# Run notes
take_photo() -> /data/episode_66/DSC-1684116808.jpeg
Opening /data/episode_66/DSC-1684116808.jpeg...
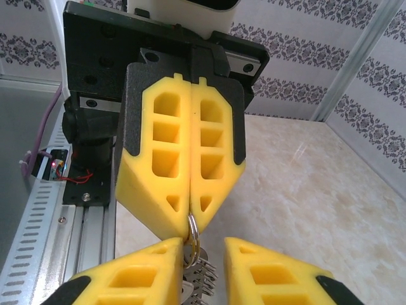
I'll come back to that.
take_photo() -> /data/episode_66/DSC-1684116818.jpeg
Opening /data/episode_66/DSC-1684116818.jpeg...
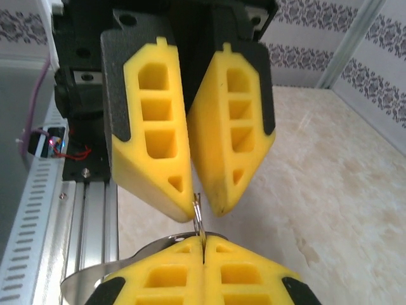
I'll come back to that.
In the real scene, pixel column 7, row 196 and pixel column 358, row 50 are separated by 987 mm, point to point.
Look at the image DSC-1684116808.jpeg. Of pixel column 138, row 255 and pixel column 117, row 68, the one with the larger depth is pixel column 117, row 68.
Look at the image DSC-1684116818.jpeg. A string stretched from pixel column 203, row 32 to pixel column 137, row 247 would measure 301 mm.
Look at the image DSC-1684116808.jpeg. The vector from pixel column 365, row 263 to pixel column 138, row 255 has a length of 518 mm.
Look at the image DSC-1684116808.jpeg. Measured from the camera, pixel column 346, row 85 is 858 mm away.
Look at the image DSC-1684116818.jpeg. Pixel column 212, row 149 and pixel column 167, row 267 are 50 mm apart.
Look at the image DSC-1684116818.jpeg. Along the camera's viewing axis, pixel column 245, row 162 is 97 mm out.
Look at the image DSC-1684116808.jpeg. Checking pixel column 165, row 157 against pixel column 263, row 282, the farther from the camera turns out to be pixel column 165, row 157.
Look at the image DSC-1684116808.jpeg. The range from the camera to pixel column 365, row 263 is 450 mm.
